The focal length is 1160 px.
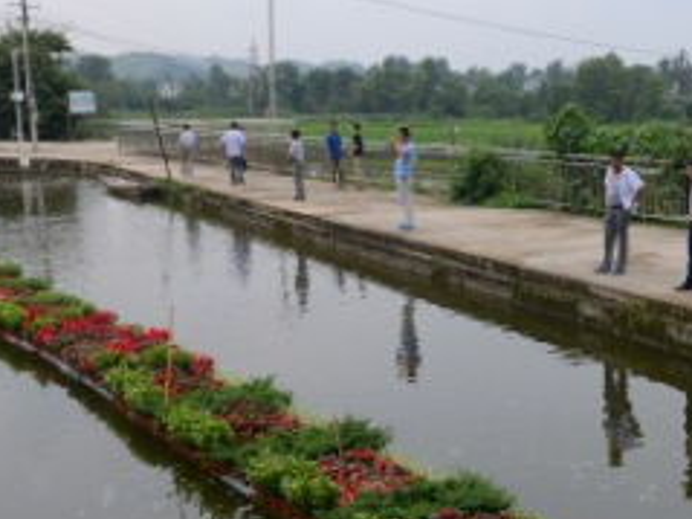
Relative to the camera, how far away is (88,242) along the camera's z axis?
2337 cm

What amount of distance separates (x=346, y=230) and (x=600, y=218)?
14.6 ft

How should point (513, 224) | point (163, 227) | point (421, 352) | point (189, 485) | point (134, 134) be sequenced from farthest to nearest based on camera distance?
point (134, 134) > point (163, 227) > point (513, 224) > point (421, 352) > point (189, 485)

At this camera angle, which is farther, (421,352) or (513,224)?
(513,224)

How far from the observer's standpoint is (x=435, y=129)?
65809mm

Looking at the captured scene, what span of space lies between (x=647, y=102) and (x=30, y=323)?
58961mm

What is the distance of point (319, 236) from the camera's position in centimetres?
2161

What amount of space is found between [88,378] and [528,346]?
4.77 m

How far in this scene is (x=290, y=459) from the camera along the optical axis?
27.0 ft

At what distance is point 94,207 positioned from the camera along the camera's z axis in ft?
96.5

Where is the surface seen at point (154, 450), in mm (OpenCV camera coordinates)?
(-1593, 1624, 10034)

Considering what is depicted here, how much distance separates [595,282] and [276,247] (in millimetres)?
9039

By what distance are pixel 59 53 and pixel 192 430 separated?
156 ft

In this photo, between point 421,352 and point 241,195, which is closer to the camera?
point 421,352

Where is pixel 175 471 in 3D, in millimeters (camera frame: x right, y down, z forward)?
(-1352, 1702, 9489)

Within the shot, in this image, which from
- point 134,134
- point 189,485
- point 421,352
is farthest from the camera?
point 134,134

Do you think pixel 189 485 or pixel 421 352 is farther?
pixel 421 352

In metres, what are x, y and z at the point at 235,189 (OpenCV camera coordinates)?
(-2.49, -1.59, 27.63)

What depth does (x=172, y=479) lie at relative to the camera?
9.29 metres

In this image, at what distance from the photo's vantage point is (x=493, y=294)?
15.8 m

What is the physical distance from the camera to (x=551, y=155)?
21.0 m

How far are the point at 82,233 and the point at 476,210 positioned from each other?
26.9 ft

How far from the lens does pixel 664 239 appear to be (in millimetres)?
16984
